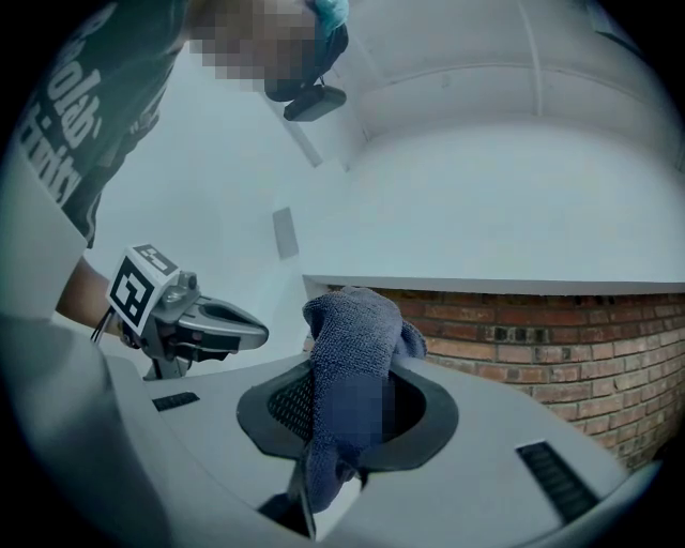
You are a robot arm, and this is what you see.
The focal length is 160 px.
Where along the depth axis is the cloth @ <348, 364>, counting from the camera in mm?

73 millimetres

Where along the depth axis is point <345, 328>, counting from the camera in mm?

79 millimetres

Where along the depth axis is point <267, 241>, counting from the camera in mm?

726 millimetres

